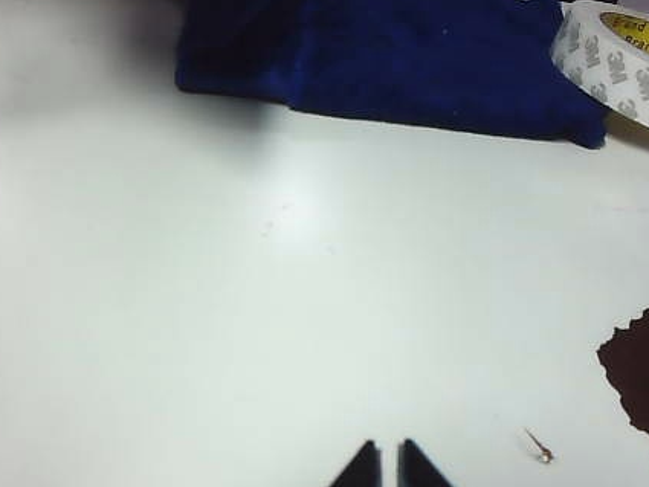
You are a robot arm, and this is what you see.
more distant of the surface at 639,339 / the surface at 289,11: The surface at 289,11
depth offset the surface at 385,26 relative to the surface at 545,252: 0.12 m
the surface at 639,339 distance from the surface at 545,252: 0.05 m
depth reading for the surface at 483,350: 0.21 m
the surface at 135,173 z-depth: 0.27 m
estimated depth of the surface at 193,383: 0.19 m
